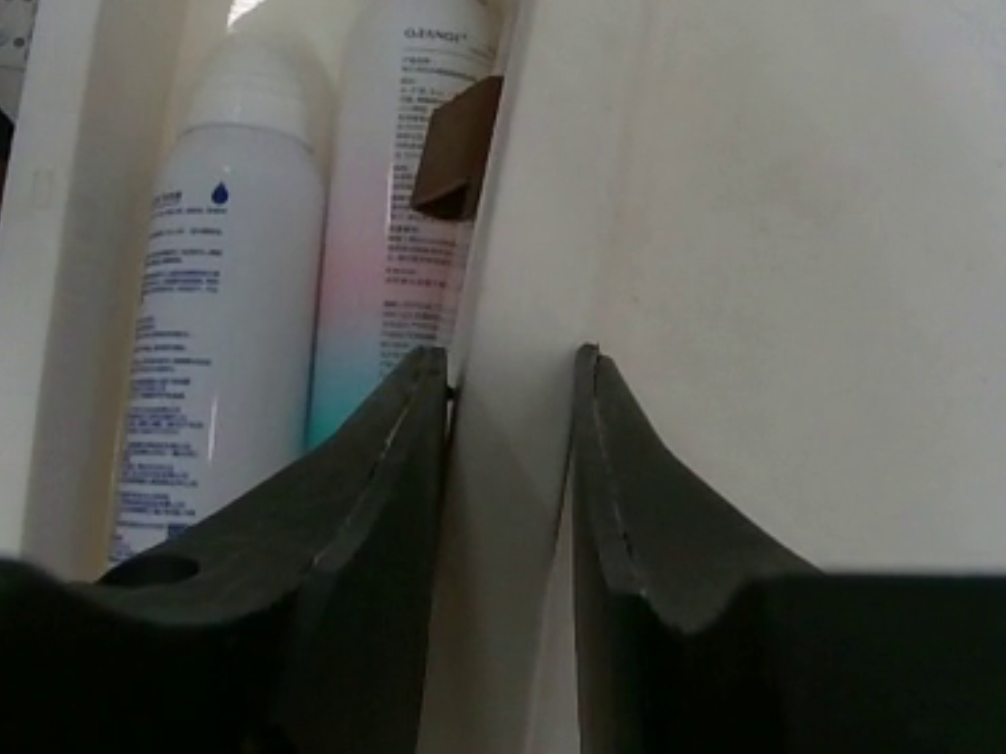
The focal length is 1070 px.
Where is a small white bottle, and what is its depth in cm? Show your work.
Location: (237, 215)
Edge pixels: (142, 295), (314, 316)
Apparent span = sqrt((314 - 142)^2 + (316 - 295)^2) = 173 px
Actual span ≈ 4.1 cm
Depth = focal length * actual span / apparent span = 1070 * 4.1 / 173 = 25.4 cm
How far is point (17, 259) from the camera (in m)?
0.234
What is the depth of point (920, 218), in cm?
16.5
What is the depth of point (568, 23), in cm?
15.1
